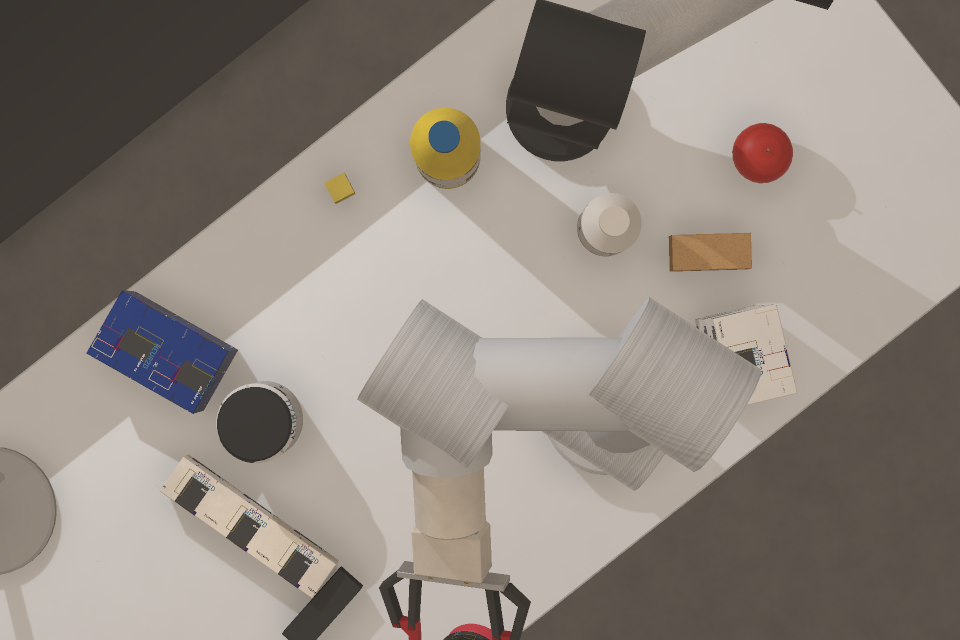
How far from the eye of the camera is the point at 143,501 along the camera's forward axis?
1987mm

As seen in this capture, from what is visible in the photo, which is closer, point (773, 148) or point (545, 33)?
point (545, 33)

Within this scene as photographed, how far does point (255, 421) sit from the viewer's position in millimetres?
1883

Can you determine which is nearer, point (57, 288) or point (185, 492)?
point (185, 492)

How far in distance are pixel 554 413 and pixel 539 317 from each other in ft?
1.47

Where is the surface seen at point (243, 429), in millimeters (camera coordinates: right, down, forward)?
(-239, 111, 1883)

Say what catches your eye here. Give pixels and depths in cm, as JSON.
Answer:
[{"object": "jar", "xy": [259, 421], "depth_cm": 188.3}, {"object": "block", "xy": [324, 607], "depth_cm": 196.0}]

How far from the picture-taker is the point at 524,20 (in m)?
1.99

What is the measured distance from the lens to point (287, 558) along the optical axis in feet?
6.40

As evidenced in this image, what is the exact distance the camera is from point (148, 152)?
2902 mm

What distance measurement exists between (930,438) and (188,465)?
4.543ft

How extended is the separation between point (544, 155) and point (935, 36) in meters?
1.18

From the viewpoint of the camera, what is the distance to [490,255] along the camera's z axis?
1987mm

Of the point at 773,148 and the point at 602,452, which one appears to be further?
the point at 773,148

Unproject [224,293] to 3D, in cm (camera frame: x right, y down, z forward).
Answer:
(-27.2, -2.8, 198.7)

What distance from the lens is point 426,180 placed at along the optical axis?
6.500 feet

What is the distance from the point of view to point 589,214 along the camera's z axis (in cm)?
188.6

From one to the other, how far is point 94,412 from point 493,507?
17.21 inches
